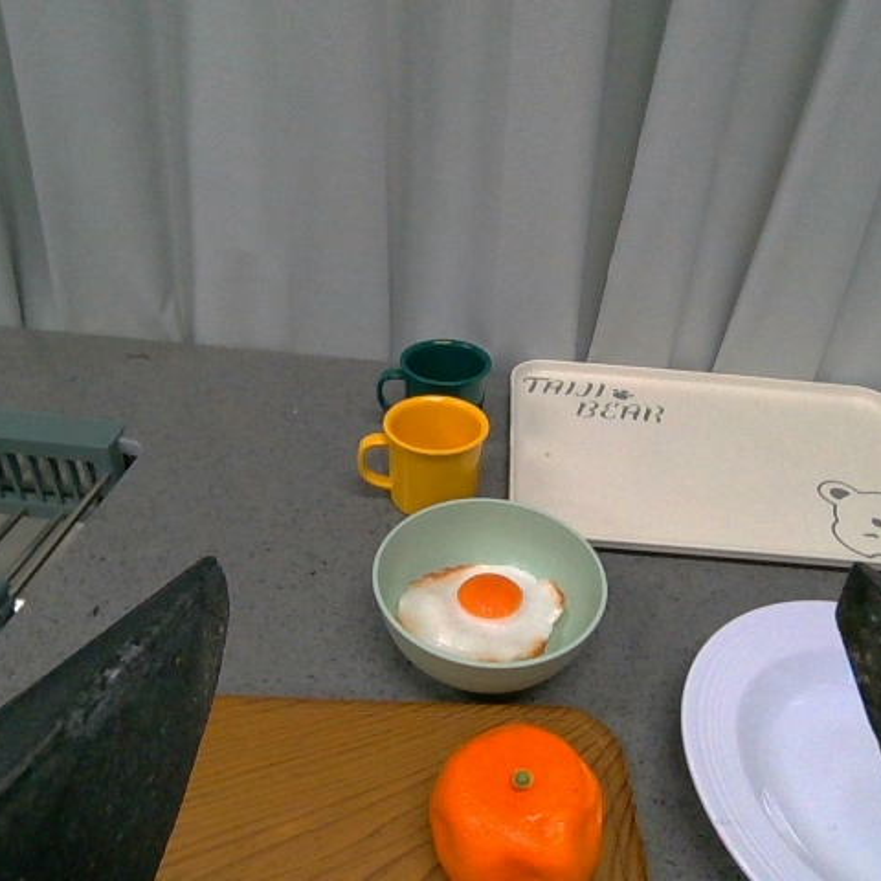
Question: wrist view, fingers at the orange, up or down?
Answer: down

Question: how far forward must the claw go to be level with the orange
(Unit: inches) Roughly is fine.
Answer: 4 in

